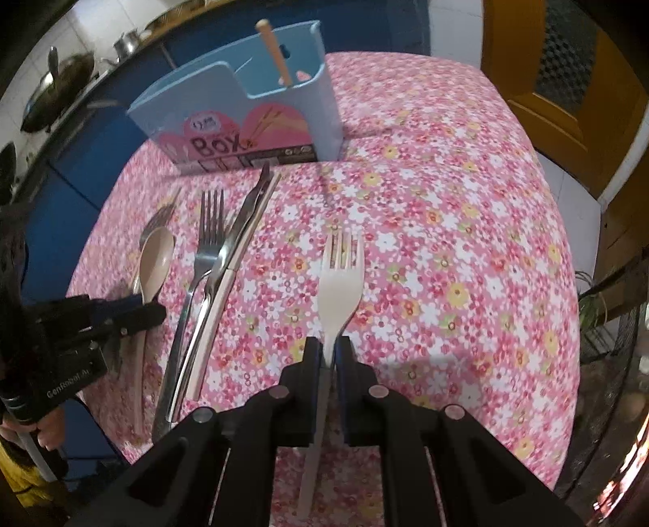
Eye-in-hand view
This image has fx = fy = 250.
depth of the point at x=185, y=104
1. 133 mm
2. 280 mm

1

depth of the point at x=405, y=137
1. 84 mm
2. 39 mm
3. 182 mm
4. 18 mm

3

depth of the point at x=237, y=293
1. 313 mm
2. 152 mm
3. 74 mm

2

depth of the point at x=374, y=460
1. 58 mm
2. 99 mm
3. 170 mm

2

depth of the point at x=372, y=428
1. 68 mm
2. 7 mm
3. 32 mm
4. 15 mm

1

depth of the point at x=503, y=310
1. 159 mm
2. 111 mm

2

